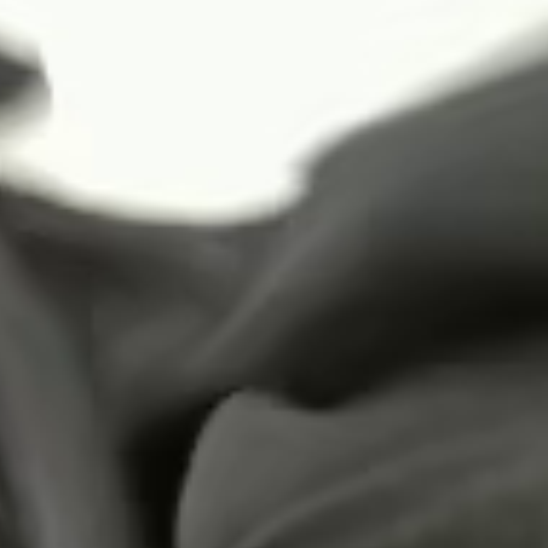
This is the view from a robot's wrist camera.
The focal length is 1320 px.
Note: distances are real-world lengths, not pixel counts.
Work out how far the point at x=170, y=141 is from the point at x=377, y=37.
I'd say 8.9 cm.
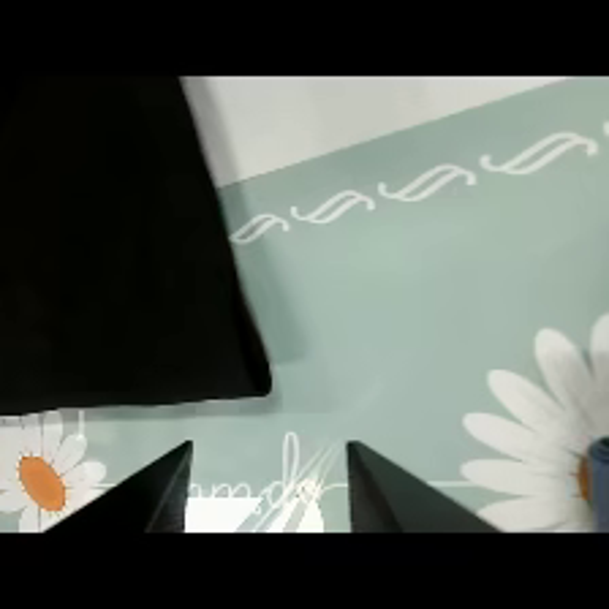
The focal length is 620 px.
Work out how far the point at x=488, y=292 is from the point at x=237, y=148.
I'd say 11.2 cm.
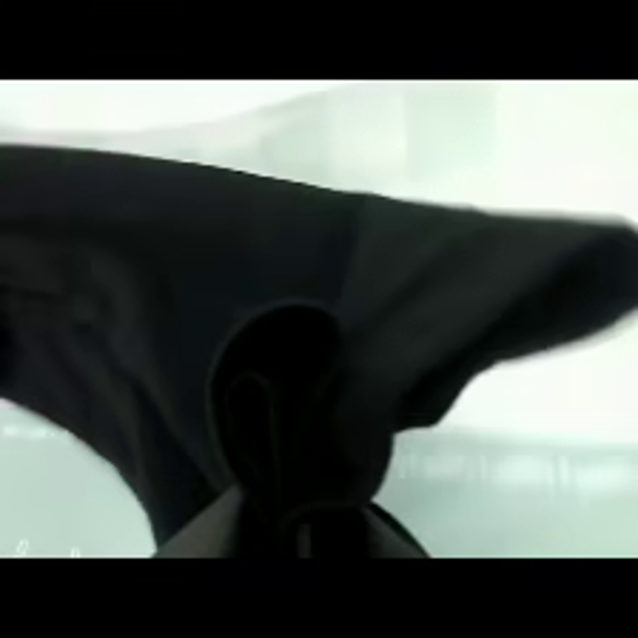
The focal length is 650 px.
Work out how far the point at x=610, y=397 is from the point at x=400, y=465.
I'd say 10.6 cm.
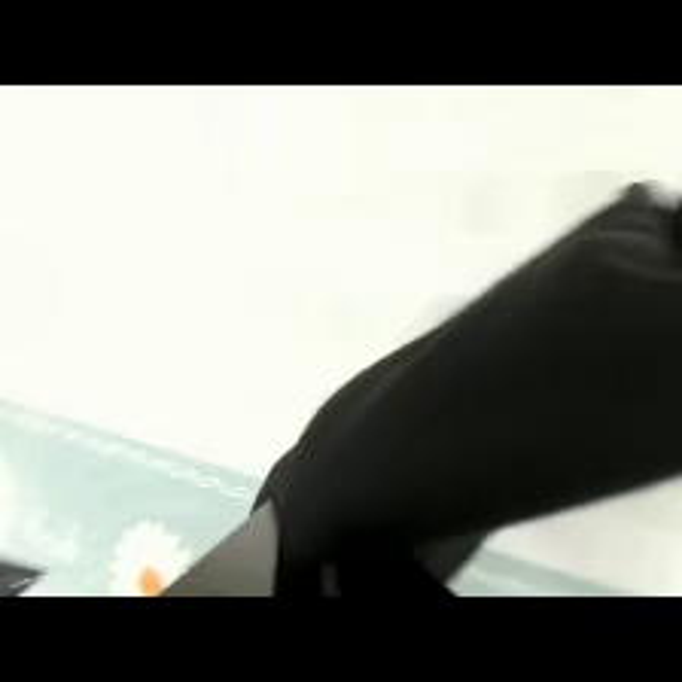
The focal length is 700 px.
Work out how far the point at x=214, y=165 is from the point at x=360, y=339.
I'd say 20.5 cm.
